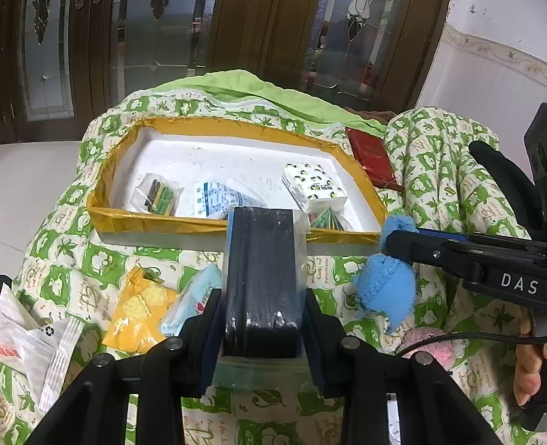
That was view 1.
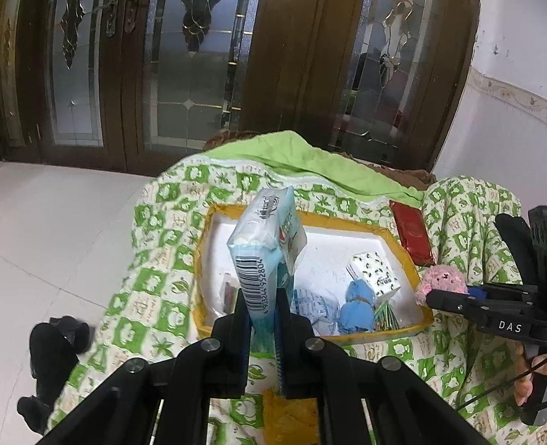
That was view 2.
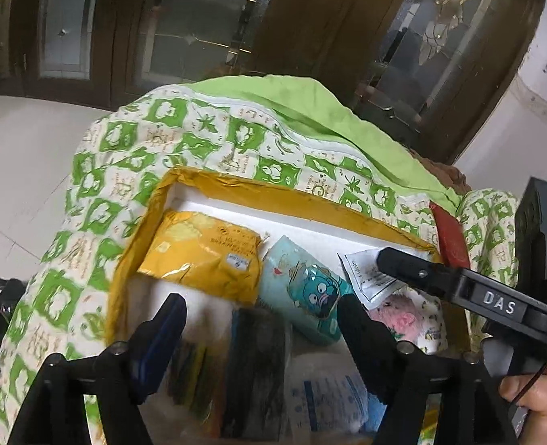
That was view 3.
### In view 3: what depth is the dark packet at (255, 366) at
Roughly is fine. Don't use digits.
Twelve centimetres.

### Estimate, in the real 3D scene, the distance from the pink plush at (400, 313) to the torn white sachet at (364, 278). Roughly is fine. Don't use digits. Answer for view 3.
Five centimetres.

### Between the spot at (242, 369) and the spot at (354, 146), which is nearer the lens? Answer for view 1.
The spot at (242, 369).

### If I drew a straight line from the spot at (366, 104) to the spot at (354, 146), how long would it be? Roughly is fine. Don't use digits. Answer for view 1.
Eighty-three centimetres.

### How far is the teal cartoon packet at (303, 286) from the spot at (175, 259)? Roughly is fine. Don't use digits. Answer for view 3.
Nine centimetres.

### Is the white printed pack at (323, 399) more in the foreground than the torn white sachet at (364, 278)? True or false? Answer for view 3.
True.

